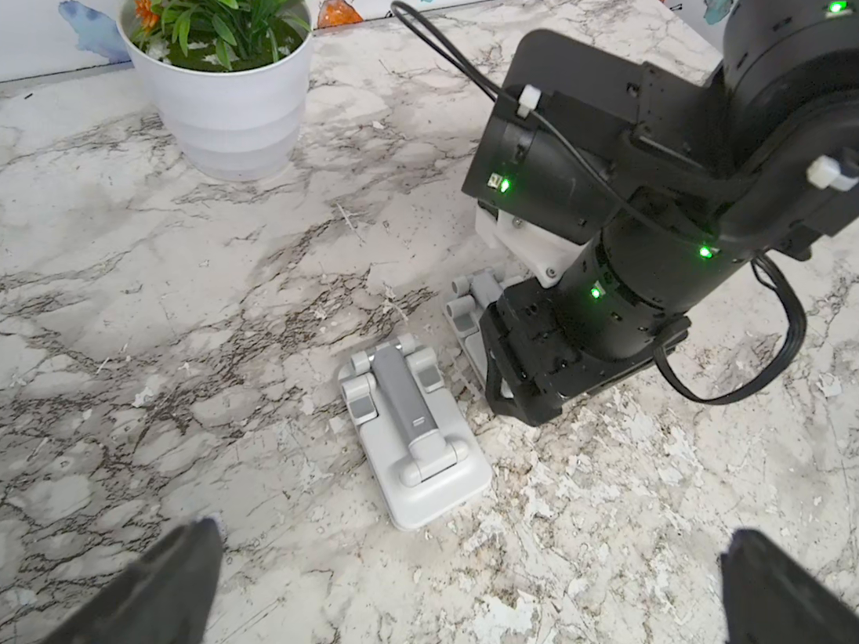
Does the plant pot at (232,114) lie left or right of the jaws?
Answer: left
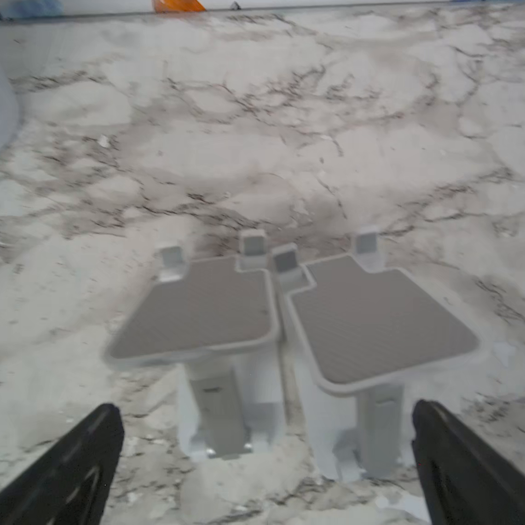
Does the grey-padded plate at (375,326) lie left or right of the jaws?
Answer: right
